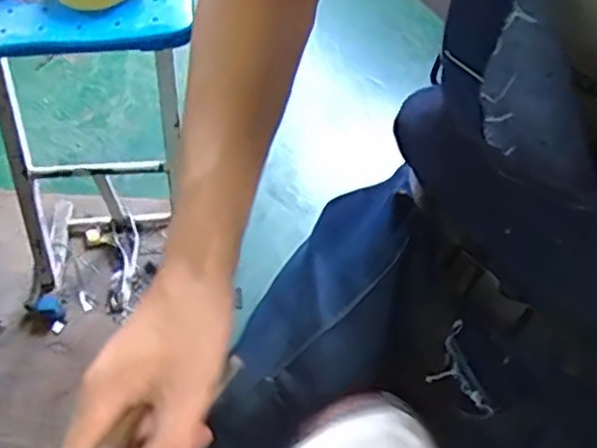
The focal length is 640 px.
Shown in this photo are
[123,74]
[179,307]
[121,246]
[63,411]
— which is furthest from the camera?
[123,74]

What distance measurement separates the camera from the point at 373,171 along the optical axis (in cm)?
149.5

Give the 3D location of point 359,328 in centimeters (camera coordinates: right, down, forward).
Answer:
(3.9, 6.9, 42.7)

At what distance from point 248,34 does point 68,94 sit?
1.16 metres

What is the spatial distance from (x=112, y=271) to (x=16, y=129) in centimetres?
29.9

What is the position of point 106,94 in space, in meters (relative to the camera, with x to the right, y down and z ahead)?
(-0.454, -0.306, 1.481)

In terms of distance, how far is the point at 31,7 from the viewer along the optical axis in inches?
27.01

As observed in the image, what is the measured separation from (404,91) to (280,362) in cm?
118.8

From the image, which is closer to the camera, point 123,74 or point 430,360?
point 430,360

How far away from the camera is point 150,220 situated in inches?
44.35

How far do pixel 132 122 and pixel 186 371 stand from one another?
3.900ft

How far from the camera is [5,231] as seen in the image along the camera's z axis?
108.4cm

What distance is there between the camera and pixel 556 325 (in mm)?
377

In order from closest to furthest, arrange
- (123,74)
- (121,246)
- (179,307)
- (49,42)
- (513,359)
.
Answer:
(179,307)
(513,359)
(49,42)
(121,246)
(123,74)

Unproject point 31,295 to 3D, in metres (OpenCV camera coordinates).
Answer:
(-0.436, 0.117, 1.022)

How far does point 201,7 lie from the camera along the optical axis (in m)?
0.44

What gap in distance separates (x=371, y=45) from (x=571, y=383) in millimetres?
1208

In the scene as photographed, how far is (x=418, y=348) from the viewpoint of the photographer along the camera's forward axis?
1.370 ft

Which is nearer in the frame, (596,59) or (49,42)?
(596,59)

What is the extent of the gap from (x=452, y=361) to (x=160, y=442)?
7.21 inches

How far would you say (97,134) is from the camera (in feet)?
4.67

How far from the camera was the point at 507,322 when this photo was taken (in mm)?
394

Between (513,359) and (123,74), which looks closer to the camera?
(513,359)
